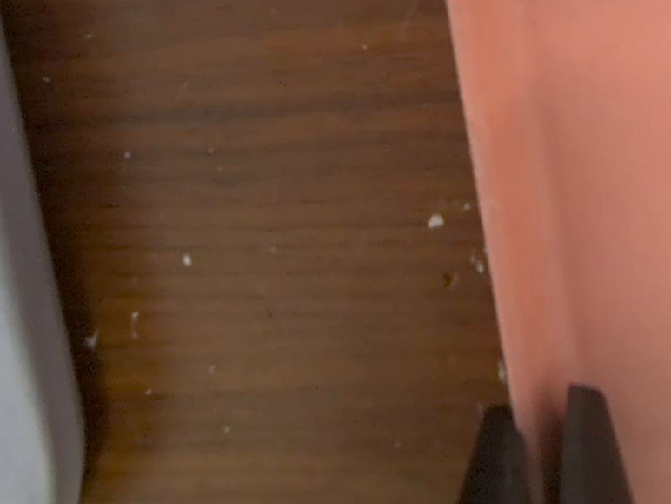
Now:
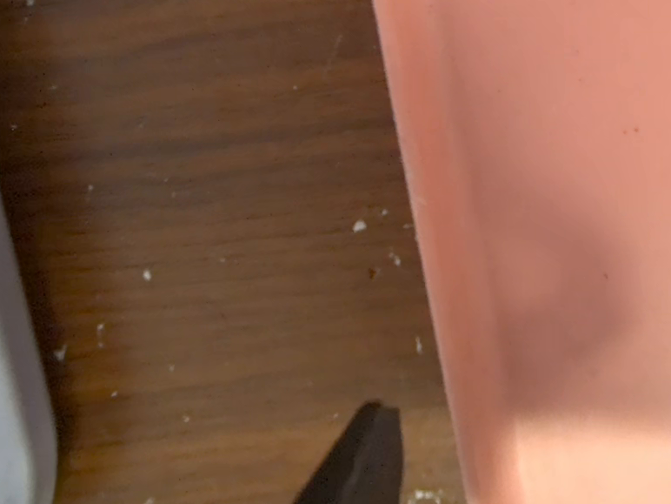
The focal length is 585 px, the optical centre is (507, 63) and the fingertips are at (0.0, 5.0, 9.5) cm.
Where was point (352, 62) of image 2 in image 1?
[433, 17]
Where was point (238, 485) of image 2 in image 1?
out of view
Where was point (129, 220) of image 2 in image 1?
[169, 195]
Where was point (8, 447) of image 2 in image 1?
[32, 439]
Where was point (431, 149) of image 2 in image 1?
[505, 139]
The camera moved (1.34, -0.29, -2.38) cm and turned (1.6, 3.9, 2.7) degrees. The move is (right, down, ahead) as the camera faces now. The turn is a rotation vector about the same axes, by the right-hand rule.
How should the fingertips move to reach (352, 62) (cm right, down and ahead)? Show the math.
Same point in image 1: (433, 17)
Lens distortion: small
Corrected for the turn = (433, 17) rotated by (-1.6, -3.9, -2.7) degrees = (391, 37)
Disparity in x = 391 − 352 = 39 px
Pixels from centre = 391 − 507 = -116 px
Depth = (focal length × move right − pixels from centre × move ahead) ÷ disparity = (585 × 1.34 − (-116) × (-2.38)) ÷ 39 = (783.9 − 276.08) ÷ 39 = 507.82 ÷ 39 = 13.0 cm
Right of the camera = (x − centre x) × depth ÷ focal length = (352 − 507) × 13.0 ÷ 585 = -3.4 cm
Down from the camera = (y − centre y) × depth ÷ focal length = (62 − 63) × 13.0 ÷ 585 = 0.0 cm
From the fingertips = (right, down, depth) − fingertips = (-3.4, 0.0, 13.0) − (0.0, 5.0, 9.5) = (-3.4, -5.0, 3.5) cm
Would the fingertips close on that exact spot? no
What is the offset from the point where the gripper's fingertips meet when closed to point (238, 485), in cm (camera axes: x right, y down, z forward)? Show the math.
Same point in image 1: out of view, so can't triangulate
Estimated depth ≈ 13.3 cm
Right of the camera ≈ -6.1 cm
Down from the camera ≈ 9.0 cm
From the fingertips = (right, down, depth) − fingertips = (-6.1, 9.0, 13.3) − (0.0, 5.0, 9.5) = (-6.1, 4.0, 3.8) cm
Would the fingertips close on that exact spot? no
